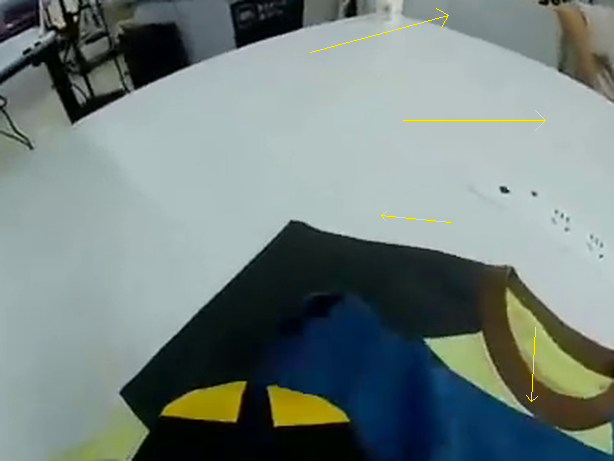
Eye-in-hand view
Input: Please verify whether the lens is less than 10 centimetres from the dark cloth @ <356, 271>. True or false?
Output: False
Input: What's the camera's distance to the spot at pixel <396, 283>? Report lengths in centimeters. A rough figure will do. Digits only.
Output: 19
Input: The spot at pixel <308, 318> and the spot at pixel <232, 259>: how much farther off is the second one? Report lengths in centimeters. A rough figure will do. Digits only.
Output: 4
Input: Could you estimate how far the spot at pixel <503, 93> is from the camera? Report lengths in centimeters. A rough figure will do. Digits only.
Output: 41
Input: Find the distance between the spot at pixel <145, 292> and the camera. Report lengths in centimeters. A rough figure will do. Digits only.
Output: 19
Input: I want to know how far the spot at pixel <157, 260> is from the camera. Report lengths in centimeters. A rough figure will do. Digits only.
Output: 21
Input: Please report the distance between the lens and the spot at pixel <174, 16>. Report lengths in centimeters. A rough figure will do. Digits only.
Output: 189
